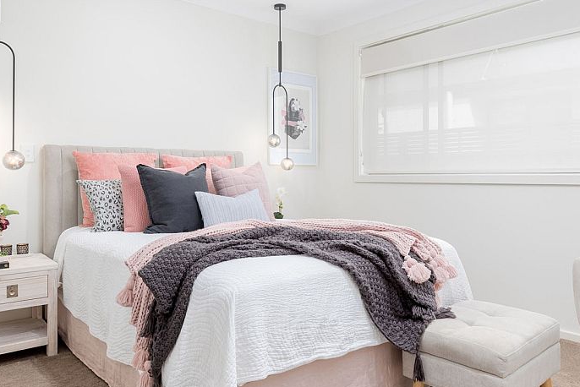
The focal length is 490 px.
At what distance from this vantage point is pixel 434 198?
397cm

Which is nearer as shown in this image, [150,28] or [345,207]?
[150,28]

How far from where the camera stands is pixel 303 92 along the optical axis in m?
4.81

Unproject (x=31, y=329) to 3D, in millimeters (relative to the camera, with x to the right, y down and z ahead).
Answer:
(-1565, 824, 2893)

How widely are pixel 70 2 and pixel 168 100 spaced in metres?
0.97

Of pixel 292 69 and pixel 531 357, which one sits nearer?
pixel 531 357

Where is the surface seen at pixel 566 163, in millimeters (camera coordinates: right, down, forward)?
(1798, -197, 3271)

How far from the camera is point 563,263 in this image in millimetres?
3243

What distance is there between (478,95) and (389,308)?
90.5 inches

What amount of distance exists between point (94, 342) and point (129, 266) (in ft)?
2.57

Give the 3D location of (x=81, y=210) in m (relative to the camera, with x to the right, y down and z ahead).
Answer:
(-1.43, 0.12, 3.28)

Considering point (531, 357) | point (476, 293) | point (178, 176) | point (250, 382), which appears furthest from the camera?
point (476, 293)

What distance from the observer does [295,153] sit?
4.76 meters

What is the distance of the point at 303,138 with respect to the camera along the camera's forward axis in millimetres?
4814

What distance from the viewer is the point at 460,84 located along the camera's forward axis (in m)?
3.85

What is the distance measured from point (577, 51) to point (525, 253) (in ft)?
4.44

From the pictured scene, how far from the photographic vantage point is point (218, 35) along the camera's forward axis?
4.16 metres

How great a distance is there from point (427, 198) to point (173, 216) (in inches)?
84.1

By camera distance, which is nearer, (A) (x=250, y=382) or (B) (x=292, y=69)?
(A) (x=250, y=382)

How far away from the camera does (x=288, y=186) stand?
15.5 ft

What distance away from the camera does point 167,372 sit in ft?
5.68

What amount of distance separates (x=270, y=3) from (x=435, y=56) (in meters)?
1.46

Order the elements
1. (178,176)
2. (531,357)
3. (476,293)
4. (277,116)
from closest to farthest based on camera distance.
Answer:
(531,357) → (178,176) → (476,293) → (277,116)
